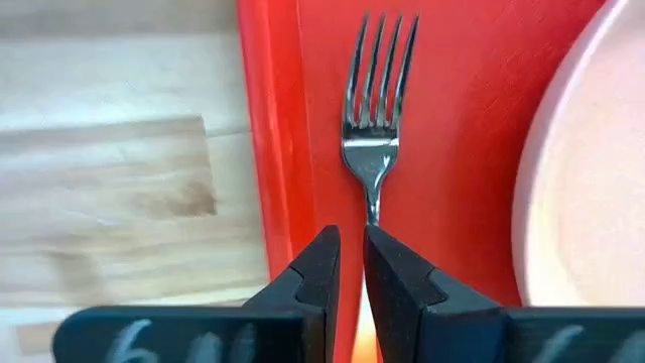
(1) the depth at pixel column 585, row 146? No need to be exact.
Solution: 0.15 m
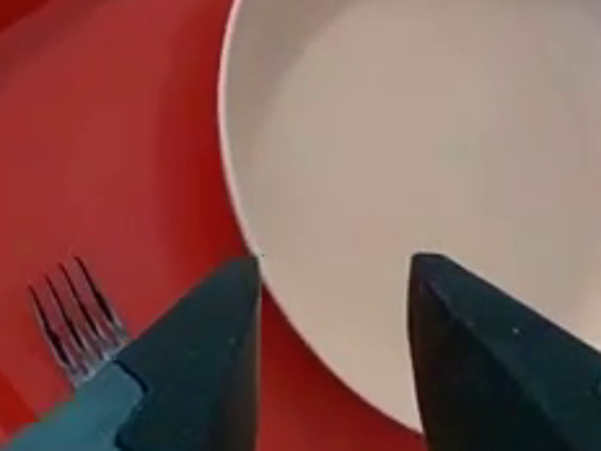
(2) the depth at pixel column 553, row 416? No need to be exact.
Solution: 0.07 m
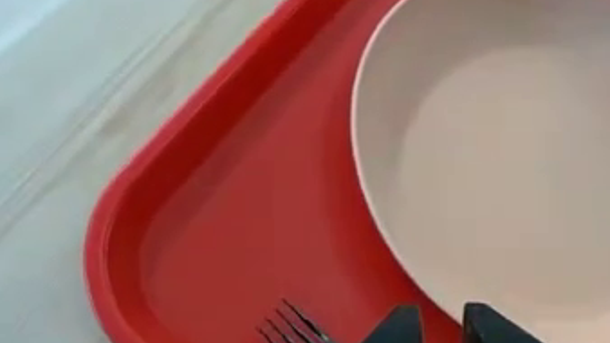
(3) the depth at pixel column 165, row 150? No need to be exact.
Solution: 0.31 m
